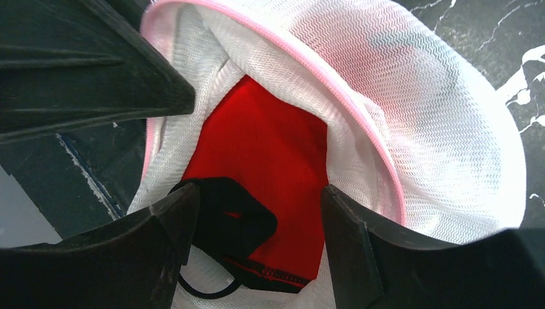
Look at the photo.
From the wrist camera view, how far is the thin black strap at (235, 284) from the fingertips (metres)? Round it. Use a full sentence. Measured from the fingertips, the thin black strap at (235, 284) is 0.06 metres away.
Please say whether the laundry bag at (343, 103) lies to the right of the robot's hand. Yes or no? yes
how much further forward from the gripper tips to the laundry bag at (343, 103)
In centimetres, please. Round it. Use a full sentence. Measured along the approach axis, the fingertips are short of the laundry bag at (343, 103) by 1 centimetre.
